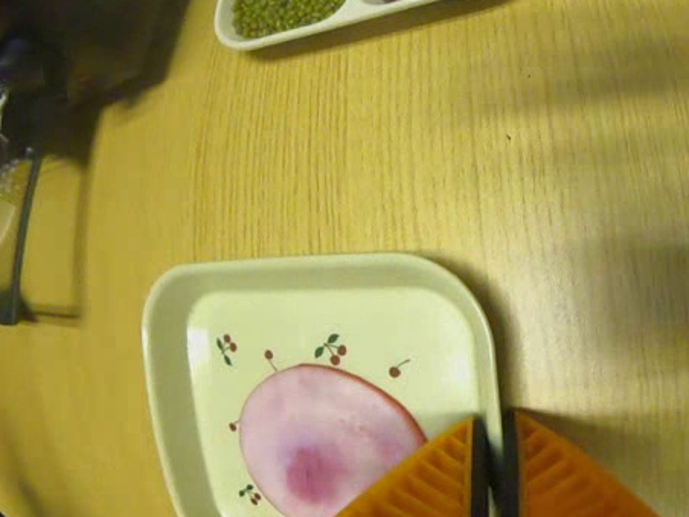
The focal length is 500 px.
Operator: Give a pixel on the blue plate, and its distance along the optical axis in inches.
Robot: I can't tell, because I don't see any blue plate.
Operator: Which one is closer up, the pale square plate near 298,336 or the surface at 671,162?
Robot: the surface at 671,162
